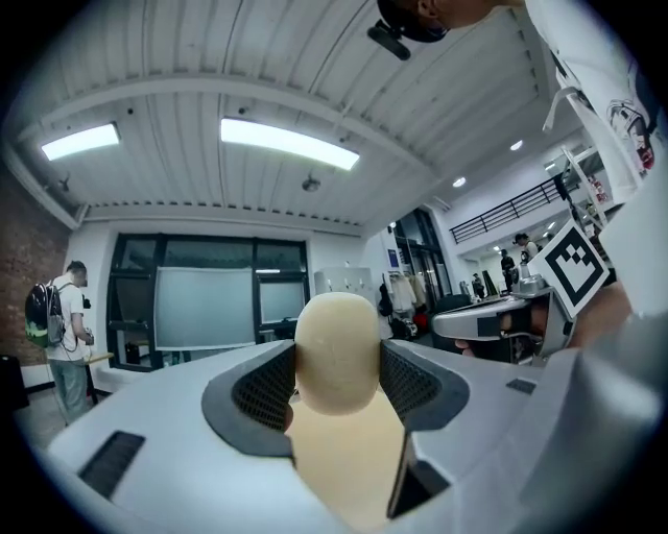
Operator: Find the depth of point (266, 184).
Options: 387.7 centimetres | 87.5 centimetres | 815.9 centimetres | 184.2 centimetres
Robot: 184.2 centimetres
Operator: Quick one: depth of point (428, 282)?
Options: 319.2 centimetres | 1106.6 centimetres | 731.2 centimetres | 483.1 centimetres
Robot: 483.1 centimetres
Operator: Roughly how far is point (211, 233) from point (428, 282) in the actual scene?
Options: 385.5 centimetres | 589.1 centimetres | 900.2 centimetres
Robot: 589.1 centimetres
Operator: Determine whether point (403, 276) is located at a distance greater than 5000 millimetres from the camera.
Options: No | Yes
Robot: No
